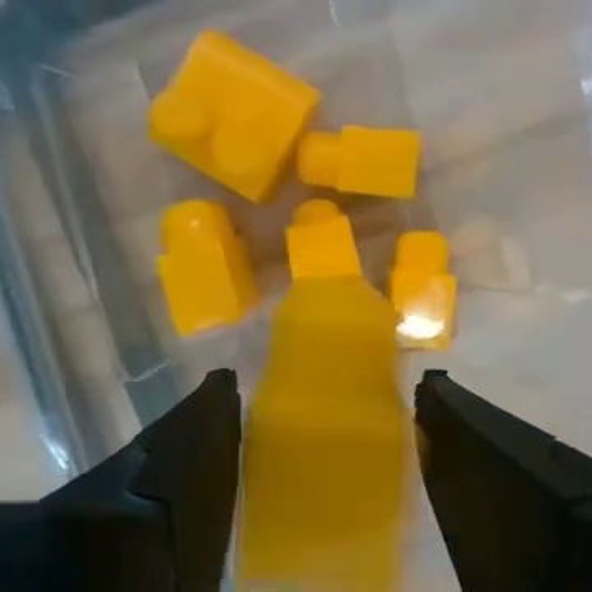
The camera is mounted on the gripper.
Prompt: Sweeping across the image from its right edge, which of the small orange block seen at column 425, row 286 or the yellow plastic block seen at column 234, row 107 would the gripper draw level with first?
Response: the small orange block

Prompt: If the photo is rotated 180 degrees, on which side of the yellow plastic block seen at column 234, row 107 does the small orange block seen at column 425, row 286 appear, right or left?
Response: left

